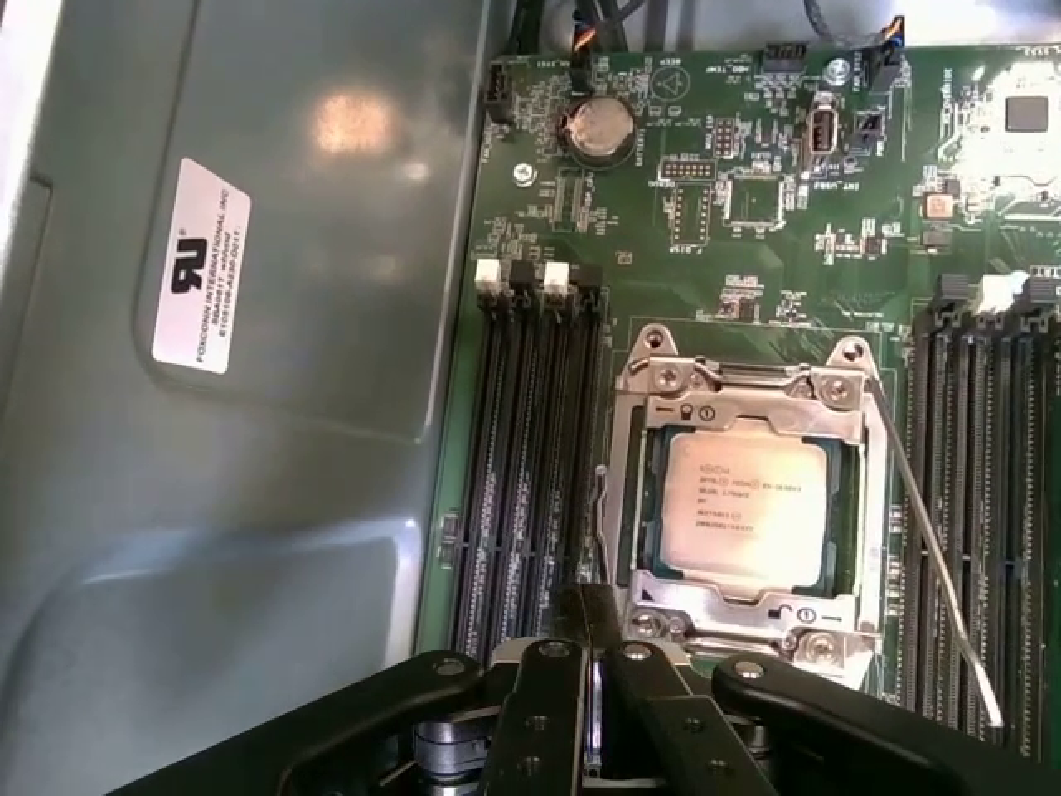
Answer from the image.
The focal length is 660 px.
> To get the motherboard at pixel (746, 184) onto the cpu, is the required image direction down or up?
Down.
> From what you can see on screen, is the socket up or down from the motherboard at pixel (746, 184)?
Down.
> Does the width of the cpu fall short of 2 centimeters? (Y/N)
N.
